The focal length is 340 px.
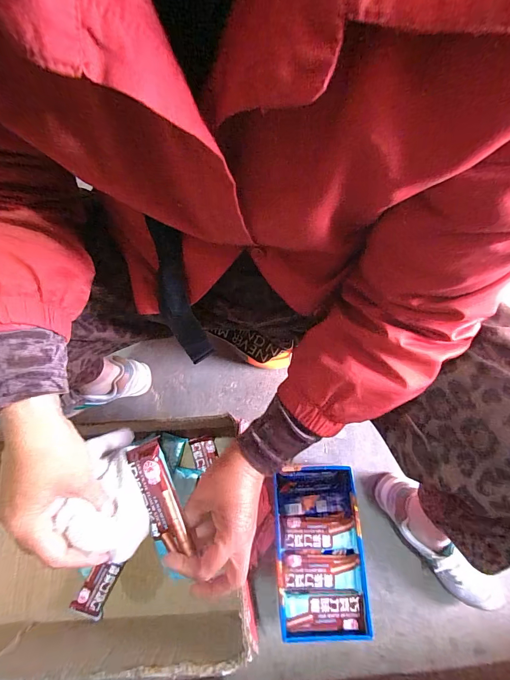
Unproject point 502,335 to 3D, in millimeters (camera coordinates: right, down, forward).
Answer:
(206, -4, 282)

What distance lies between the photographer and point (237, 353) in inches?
28.40

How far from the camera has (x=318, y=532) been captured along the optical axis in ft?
1.774

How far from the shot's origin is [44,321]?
0.887ft

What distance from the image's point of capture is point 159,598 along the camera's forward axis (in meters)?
0.593

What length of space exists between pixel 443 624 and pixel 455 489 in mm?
452

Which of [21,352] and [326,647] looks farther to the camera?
[326,647]

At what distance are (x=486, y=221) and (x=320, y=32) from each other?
0.396 ft

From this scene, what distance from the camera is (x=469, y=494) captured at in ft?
0.923

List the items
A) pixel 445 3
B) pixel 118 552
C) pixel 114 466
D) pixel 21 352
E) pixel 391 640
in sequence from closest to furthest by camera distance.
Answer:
pixel 445 3 < pixel 21 352 < pixel 118 552 < pixel 114 466 < pixel 391 640

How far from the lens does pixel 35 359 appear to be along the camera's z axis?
0.842ft

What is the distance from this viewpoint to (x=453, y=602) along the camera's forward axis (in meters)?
0.567

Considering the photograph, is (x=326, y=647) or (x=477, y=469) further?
(x=326, y=647)

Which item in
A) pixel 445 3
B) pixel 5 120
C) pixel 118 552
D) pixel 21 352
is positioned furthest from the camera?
pixel 118 552

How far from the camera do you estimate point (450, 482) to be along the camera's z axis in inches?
11.74

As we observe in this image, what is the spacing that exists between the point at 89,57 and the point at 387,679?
79.9 centimetres

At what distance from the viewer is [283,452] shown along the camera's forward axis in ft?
1.026

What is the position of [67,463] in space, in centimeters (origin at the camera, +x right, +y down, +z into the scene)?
(-14.2, 9.4, 25.5)

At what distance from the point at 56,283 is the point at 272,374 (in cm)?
48.8

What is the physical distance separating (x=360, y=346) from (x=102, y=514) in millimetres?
260

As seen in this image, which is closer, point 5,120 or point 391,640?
point 5,120

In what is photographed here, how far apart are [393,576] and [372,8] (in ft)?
2.435

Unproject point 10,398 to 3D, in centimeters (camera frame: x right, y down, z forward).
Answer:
(-17.5, 4.2, 24.1)
